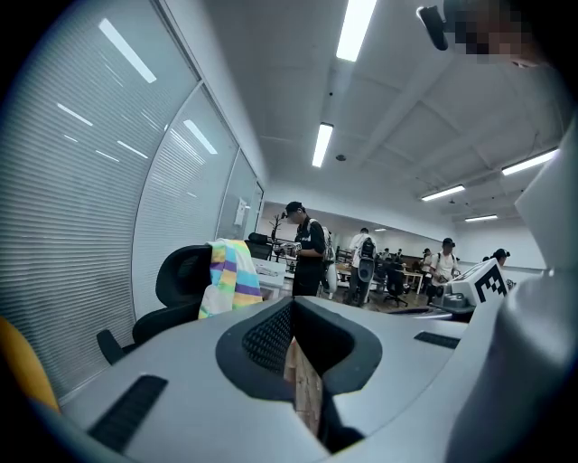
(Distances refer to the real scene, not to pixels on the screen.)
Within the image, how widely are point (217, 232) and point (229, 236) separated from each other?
41.4cm

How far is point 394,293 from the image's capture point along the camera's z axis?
8.331 ft

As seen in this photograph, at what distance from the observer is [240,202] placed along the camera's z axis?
224.1cm

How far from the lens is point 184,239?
1.104 meters

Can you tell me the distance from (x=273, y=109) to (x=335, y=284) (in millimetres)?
3150

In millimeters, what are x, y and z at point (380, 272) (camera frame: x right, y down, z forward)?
(2717, 1243, 3567)

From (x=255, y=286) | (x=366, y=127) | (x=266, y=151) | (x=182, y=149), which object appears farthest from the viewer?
(x=266, y=151)

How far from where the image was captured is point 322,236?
136.5 centimetres

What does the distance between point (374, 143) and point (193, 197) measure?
351.0 cm

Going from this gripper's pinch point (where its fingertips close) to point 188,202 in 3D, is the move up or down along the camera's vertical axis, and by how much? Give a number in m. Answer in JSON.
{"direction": "up", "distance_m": 0.319}

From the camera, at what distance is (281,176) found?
3759 millimetres

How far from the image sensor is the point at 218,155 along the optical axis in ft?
4.275

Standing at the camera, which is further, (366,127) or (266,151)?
(266,151)

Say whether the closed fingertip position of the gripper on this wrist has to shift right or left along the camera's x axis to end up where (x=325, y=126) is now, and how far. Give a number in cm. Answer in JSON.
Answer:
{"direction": "right", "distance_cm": 47.9}

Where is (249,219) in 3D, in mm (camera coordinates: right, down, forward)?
(-893, -266, 2952)

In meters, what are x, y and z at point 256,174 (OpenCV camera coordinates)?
(-0.681, -1.181, 2.654)

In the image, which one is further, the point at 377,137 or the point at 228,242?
the point at 377,137

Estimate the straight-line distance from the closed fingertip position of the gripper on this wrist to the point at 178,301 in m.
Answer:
0.326

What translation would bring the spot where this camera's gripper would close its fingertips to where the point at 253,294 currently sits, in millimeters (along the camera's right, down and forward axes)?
(-113, 128, 254)

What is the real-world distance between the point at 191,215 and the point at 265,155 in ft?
8.128

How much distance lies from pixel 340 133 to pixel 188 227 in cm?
322.3

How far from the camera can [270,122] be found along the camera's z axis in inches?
95.72

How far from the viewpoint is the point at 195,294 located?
0.297 meters

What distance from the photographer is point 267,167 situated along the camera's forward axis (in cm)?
334.0

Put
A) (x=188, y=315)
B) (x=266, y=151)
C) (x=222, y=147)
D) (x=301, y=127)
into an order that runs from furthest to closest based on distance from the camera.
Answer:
1. (x=266, y=151)
2. (x=301, y=127)
3. (x=222, y=147)
4. (x=188, y=315)

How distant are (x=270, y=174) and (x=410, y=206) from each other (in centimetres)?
463.2
